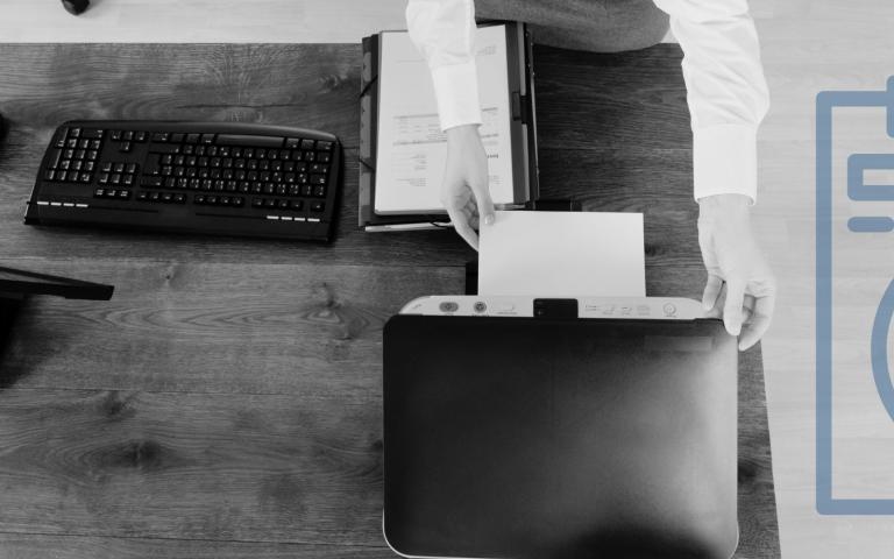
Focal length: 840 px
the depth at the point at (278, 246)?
1.30 metres, roughly.
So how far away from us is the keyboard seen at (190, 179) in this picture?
The depth is 1.31 metres.
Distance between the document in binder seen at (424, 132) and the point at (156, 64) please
Close to 0.49 metres.
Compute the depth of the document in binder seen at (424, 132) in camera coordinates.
1.28 metres from the camera.
